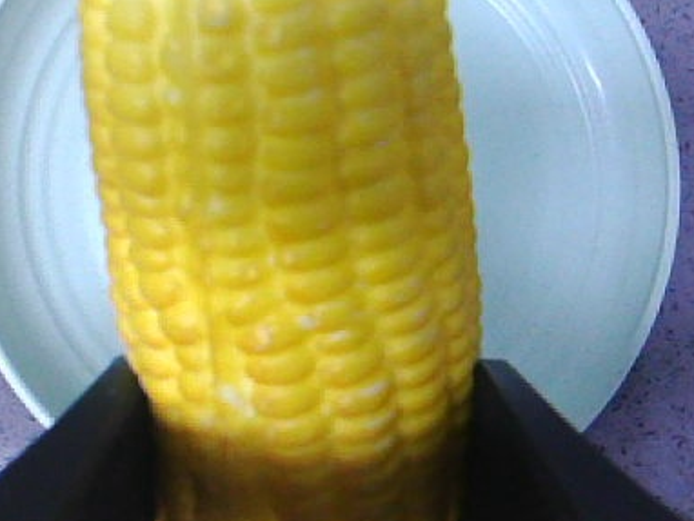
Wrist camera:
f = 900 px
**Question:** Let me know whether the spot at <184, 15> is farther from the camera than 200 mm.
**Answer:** No.

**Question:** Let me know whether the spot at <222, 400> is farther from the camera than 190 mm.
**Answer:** No.

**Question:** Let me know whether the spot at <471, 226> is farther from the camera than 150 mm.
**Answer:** No.

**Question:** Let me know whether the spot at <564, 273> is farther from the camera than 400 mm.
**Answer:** No.

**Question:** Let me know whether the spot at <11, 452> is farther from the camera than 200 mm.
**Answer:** Yes.

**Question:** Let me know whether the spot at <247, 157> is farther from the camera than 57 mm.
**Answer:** Yes.

